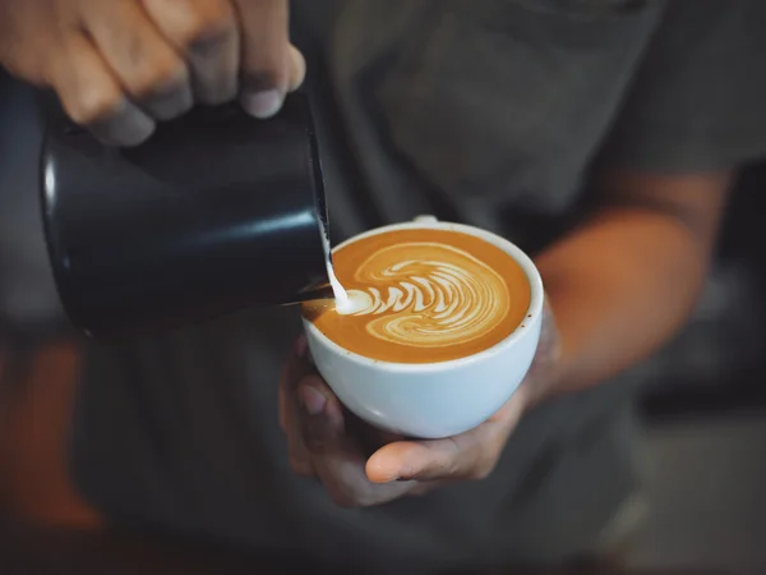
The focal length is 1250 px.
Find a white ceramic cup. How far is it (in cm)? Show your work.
Position in the image: (442, 380)
Endpoints: (345, 405), (541, 318)
Apparent size = sqrt((541 - 345)^2 + (405 - 318)^2) = 214 px
Actual size ≈ 8.7 cm
Distance = focal length * actual size / apparent size = 1250 * 8.7 / 214 = 50.8 cm
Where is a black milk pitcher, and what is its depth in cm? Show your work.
Position in the image: (187, 221)
Endpoints: (49, 247), (322, 193)
Apparent size = sqrt((322 - 49)^2 + (247 - 193)^2) = 278 px
Actual size ≈ 11.1 cm
Distance = focal length * actual size / apparent size = 1250 * 11.1 / 278 = 49.9 cm
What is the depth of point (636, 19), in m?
0.651
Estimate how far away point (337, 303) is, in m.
0.536
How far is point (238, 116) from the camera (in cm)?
51.0
